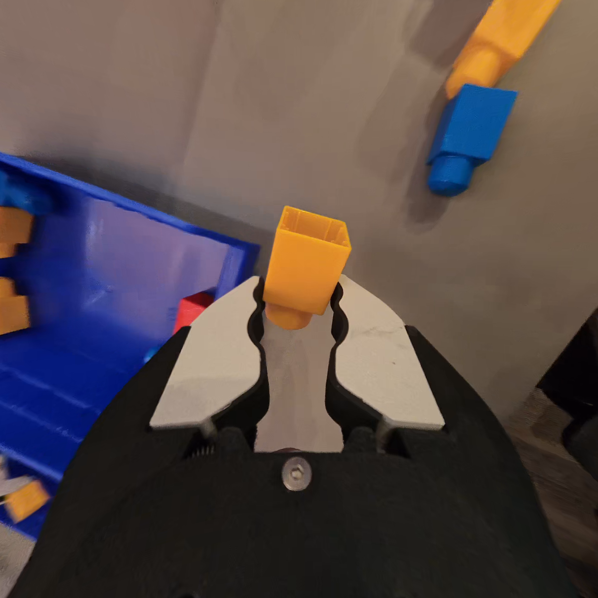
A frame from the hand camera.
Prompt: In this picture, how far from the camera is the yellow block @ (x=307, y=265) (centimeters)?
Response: 11.0 cm

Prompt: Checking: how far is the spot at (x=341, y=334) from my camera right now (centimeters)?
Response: 9.7 cm

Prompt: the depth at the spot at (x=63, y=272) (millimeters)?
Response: 267 mm

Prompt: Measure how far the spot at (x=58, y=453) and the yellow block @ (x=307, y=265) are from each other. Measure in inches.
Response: 10.1 in

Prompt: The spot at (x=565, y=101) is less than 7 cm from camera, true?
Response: no

